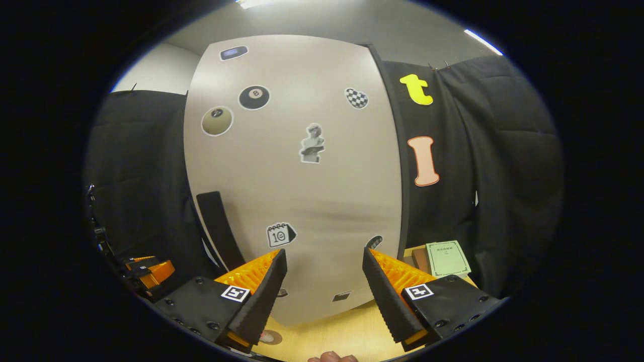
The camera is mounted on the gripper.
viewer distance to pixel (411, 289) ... 6 cm.
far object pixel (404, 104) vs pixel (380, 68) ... Pixel (404, 104).
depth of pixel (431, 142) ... 76 cm.
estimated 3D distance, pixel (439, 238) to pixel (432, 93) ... 111 cm.
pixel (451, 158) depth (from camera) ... 75 cm.
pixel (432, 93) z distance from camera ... 73 cm.
